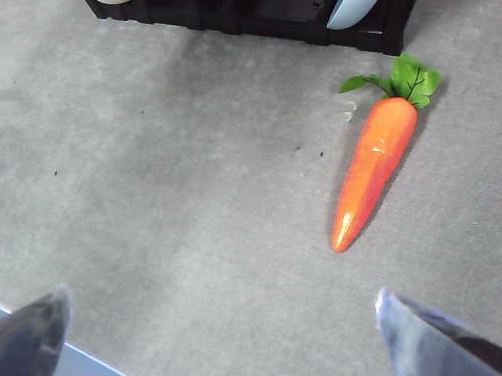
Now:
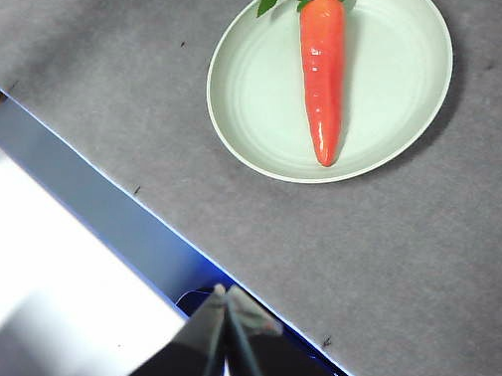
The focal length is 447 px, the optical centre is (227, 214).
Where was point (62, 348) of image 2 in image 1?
out of view
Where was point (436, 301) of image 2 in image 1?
[293, 351]
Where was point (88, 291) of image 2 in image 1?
out of view
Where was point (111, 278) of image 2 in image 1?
out of view
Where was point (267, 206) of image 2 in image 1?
[144, 299]
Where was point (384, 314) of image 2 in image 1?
[254, 374]
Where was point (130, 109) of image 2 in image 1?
[15, 238]
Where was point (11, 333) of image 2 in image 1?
out of view
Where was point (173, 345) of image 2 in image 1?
on the gripper
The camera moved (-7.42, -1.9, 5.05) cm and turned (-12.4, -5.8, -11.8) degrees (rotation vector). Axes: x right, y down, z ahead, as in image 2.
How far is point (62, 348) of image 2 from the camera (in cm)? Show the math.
Same point in image 1: out of view, so can't triangulate
Depth by eye ≈ 40.3 cm
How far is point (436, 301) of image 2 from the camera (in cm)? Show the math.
Same point in image 1: (293, 351)
Lens distortion: small
With the camera's turn undone = (293, 351) rotated by (12.4, 5.8, 11.8) degrees = (317, 267)
Shift in x = 317 − 436 = -119 px
Pixels from centre = 317 − 227 = 90 px
Depth = (focal length × move right − pixels from centre × move ahead) / shift = (447 × (-7.42) − 90 × 5.05) / (-119) = (-3316.74 − 454.5) / (-119) = -3771.24 / (-119) = 31.7 cm
